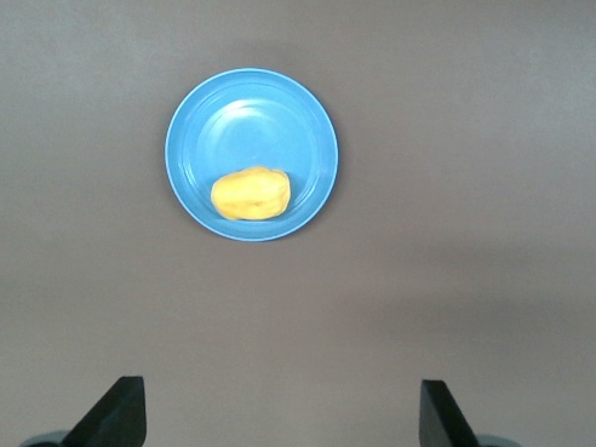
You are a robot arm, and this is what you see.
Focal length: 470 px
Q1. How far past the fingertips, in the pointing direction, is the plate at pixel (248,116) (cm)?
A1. 40.4 centimetres.

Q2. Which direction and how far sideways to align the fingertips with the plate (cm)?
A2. 6.6 centimetres to the left.

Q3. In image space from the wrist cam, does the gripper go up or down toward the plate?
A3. Up.

